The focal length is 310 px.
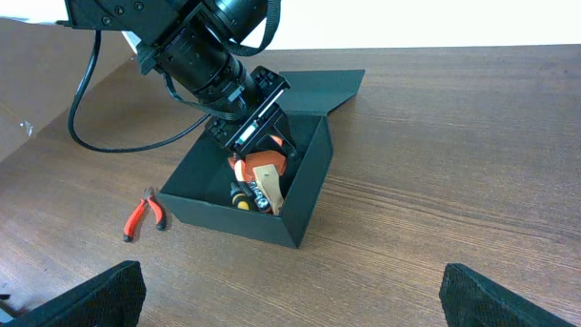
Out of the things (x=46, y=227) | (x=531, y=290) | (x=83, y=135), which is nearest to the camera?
(x=531, y=290)

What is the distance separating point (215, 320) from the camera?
14.77 inches

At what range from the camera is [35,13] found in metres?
0.21

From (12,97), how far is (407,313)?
1041 millimetres

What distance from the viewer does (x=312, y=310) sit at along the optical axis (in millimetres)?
354

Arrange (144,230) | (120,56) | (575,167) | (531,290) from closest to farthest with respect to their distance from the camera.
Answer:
(531,290) → (575,167) → (144,230) → (120,56)

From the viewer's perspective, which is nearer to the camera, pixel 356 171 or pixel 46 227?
pixel 356 171

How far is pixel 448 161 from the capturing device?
0.44m

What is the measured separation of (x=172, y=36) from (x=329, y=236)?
29.6 centimetres

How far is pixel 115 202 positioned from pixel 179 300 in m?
0.27

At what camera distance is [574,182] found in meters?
0.38

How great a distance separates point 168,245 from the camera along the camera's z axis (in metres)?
0.47

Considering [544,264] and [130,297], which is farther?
[544,264]

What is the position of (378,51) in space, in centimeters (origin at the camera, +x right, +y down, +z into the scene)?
(19.8, -25.0, 69.2)

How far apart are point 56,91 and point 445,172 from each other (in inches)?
40.81

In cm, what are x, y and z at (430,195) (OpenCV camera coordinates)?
(18.9, 4.4, 41.5)

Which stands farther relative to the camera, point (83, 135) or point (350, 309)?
point (83, 135)

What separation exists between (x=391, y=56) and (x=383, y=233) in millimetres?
428

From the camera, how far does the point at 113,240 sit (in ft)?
1.67

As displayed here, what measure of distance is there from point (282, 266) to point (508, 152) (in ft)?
1.15

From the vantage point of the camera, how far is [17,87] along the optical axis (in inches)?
32.17

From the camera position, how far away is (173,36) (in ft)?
0.87

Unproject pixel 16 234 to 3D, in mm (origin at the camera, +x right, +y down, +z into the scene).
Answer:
(-523, 135, 586)
